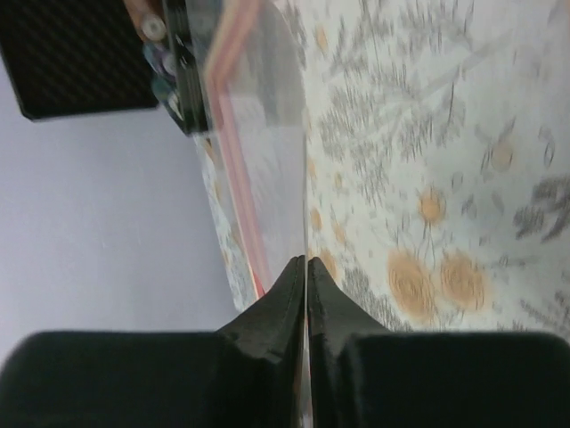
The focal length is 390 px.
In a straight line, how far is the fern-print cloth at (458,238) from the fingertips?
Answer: 2.9 inches
